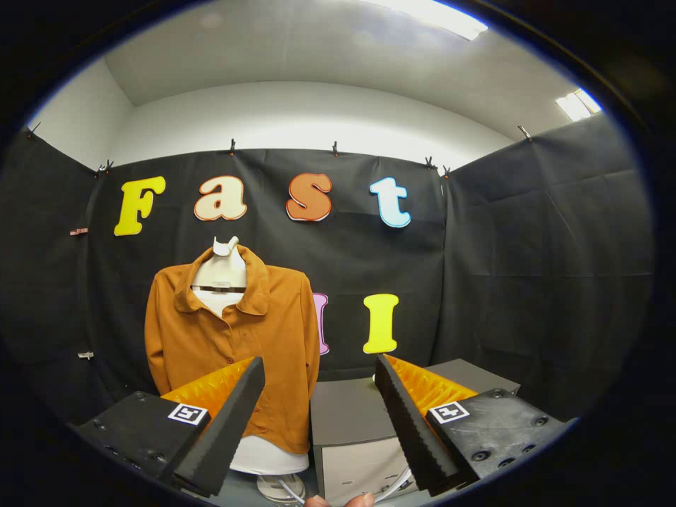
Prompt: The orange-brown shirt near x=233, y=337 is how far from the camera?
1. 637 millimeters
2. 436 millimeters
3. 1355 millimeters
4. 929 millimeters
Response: 2

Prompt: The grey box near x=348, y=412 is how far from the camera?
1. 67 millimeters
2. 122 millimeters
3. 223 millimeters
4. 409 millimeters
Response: 4

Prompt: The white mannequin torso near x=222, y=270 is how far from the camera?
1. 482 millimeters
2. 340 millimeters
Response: 1

